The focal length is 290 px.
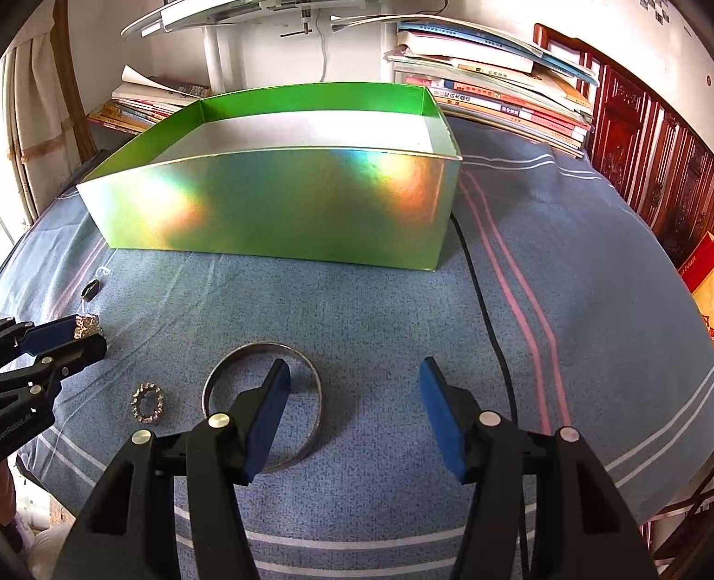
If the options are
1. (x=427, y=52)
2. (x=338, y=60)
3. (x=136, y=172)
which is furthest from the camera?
(x=338, y=60)

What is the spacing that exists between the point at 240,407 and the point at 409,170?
0.114 m

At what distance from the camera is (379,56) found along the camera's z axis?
0.433m

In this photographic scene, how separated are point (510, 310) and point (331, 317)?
0.102 m

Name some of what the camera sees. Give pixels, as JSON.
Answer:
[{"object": "white wall", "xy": [267, 51]}]

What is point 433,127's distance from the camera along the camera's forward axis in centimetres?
18.8

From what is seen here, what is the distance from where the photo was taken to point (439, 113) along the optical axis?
159 mm

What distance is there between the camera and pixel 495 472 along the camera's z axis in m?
0.053

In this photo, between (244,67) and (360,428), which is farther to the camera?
(244,67)

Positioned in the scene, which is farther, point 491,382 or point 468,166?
point 468,166

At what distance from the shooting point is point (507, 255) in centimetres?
17.6

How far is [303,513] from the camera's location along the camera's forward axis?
8.6 cm

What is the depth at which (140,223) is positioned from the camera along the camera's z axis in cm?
15.9

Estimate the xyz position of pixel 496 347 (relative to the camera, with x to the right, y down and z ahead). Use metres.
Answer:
(0.072, 0.030, 0.133)

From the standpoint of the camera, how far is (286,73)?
47.1cm

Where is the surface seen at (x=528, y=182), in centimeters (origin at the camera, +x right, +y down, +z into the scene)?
(17.9, -11.3, 24.5)

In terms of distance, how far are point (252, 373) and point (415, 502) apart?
93 mm

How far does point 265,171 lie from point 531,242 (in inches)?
7.39
